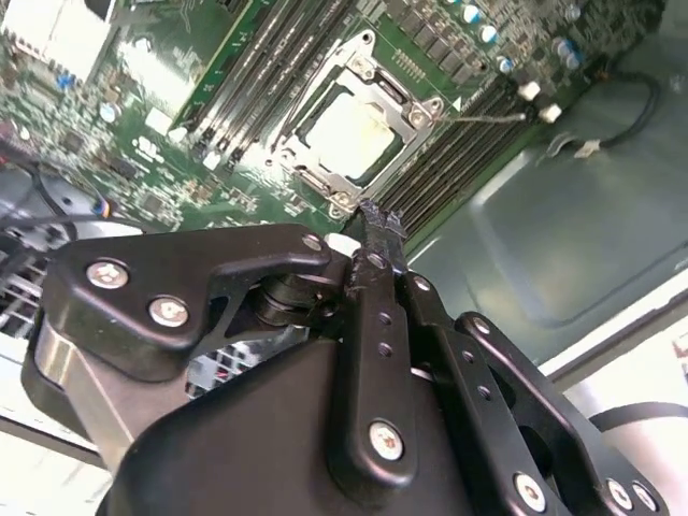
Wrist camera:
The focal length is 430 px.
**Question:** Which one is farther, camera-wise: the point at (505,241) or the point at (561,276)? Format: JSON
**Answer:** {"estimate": "point at (505,241)"}

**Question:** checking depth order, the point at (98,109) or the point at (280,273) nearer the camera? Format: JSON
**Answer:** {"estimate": "point at (280,273)"}

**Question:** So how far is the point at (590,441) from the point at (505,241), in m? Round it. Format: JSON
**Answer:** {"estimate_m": 0.17}

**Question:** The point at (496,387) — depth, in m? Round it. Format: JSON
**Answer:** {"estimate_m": 0.09}

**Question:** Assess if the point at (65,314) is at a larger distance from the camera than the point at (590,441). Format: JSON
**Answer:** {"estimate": false}

